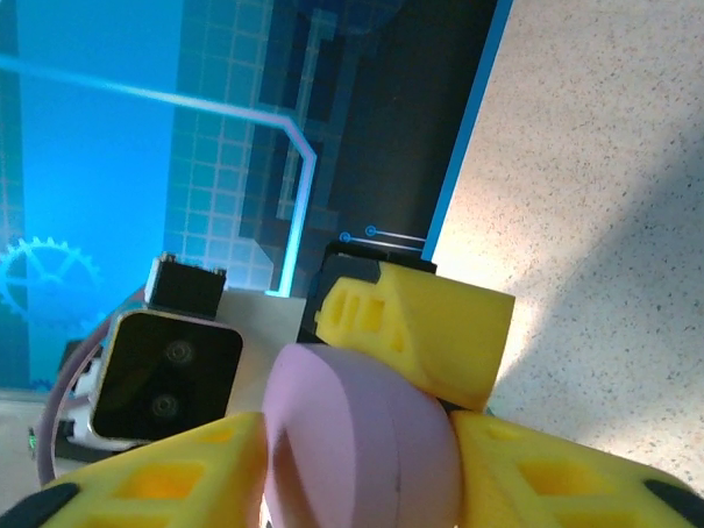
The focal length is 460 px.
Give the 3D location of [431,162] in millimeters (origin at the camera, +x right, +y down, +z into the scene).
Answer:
(125, -161, 720)

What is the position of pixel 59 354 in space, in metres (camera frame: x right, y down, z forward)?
(-0.476, 0.147, 0.732)

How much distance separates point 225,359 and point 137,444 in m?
0.037

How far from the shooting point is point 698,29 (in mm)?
320

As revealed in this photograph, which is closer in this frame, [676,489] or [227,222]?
[676,489]

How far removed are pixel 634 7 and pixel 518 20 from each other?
201 mm

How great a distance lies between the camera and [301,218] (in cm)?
71.6

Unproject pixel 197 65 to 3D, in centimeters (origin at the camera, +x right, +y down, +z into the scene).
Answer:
(-20.8, -26.7, 60.9)

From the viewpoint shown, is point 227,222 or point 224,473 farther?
point 227,222

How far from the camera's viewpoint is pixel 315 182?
69.8 centimetres

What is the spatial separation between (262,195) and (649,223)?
1.673ft

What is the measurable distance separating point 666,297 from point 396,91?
1.555 feet

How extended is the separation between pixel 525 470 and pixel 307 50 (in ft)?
2.132

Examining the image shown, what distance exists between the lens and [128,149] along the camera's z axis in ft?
2.079

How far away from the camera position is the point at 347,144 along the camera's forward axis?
0.684 metres

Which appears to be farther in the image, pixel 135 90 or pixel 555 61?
pixel 135 90

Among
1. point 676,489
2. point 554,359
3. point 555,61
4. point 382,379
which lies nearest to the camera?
point 676,489

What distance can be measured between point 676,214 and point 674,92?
0.307 ft

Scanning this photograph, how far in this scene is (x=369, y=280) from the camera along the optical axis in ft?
0.377

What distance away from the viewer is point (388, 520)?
67 mm

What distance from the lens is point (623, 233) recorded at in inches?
14.07

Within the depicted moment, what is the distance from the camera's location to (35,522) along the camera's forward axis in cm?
5.5

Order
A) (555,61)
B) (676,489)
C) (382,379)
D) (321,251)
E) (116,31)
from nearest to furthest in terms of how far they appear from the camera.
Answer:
(676,489) → (382,379) → (555,61) → (116,31) → (321,251)
